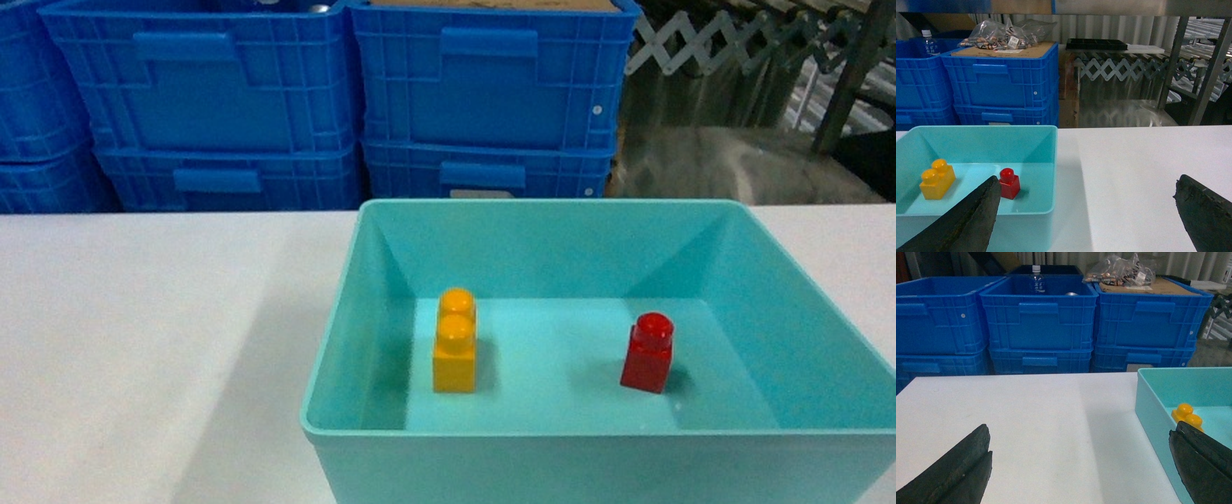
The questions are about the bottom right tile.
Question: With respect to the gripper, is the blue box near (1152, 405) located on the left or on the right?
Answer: right

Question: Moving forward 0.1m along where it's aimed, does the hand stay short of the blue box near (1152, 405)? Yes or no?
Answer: yes

